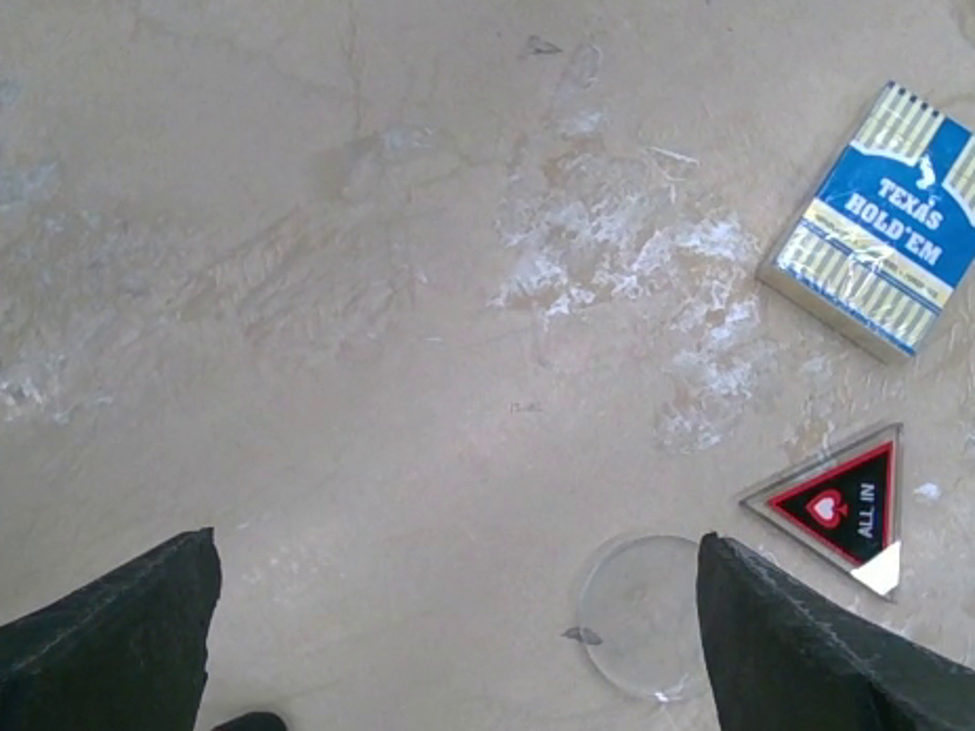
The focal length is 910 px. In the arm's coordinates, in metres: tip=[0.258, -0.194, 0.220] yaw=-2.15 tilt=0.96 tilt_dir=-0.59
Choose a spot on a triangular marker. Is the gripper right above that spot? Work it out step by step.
Triangular marker: at (828, 500)
Going straight down, the gripper lands at: (476, 528)
Gap right in the picture ~ 0.137 m
Gap up in the picture ~ 0.011 m
Picture right, in the arm's axes = (cos(yaw), sin(yaw)) = (cos(-2.15), sin(-2.15)) = (-0.547, -0.837)
Picture up, in the arm's axes = (-sin(yaw), cos(yaw)) = (0.837, -0.547)
Move = gap right * picture right + gap up * picture up = 0.137 * (-0.547, -0.837) + 0.011 * (0.837, -0.547) = (-0.066, -0.121) m
Goal = tip + move = (0.258, -0.194) + (-0.066, -0.121) = (0.192, -0.315) m
Distance to move = sqrt((-0.066)**2 + (-0.121)**2) = 0.138 m
Lined up (within 0.02 m)? 0.138 >= 0.02, so no
